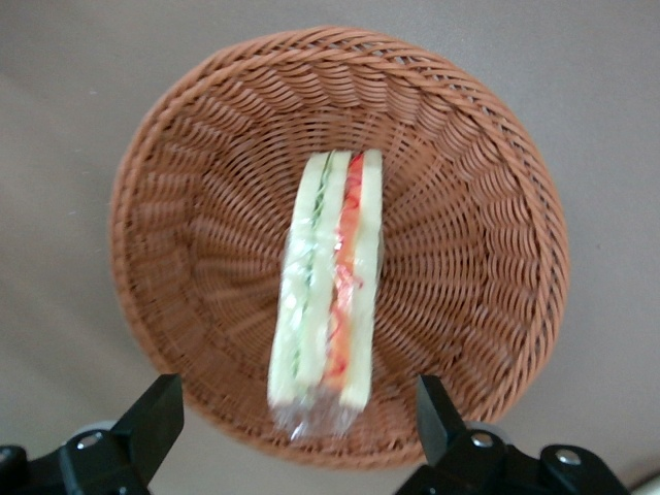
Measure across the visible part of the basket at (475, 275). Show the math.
True span ≈ 28.8 cm
Opposite edges: (143, 349), (531, 143)
Span in the image = √((531 − 143)² + (349 − 143)²) = 439 px
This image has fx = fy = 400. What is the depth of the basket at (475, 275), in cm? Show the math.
Distance = focal length × true span ÷ span in the image = 400 × 28.8 ÷ 439 = 26.2 cm
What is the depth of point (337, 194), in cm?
23.4
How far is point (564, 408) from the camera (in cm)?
31.0
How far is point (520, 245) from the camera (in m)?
0.242
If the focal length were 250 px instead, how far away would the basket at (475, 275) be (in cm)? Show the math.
Distance = focal length × true span ÷ span in the image = 250 × 28.8 ÷ 439 = 16.4 cm
